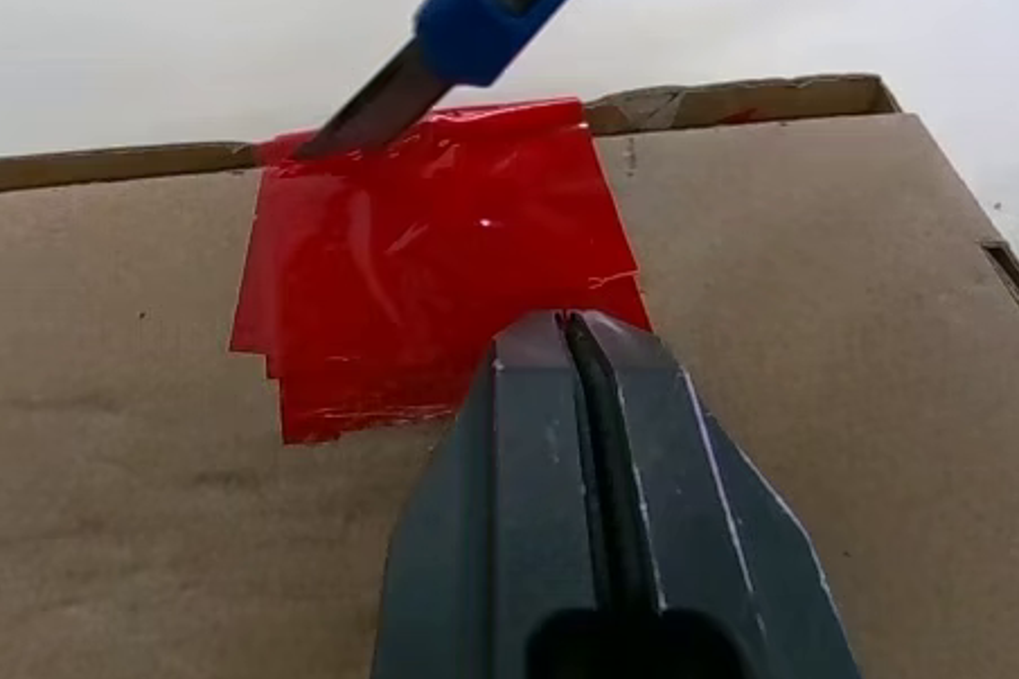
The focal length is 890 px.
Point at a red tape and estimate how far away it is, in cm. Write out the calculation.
Location: (393, 258)
Opposite edges: (239, 301), (619, 223)
Size in the image = sqrt((619 - 239)^2 + (301 - 223)^2) = 388 px
Physical size: about 5.0 cm
Depth = focal length * physical size / size in the image = 890 * 5.0 / 388 = 11.5 cm
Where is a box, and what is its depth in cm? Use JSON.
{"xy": [82, 603], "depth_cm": 8.7}
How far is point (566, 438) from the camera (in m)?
0.068
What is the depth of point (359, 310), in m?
0.108
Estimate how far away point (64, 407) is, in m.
0.102
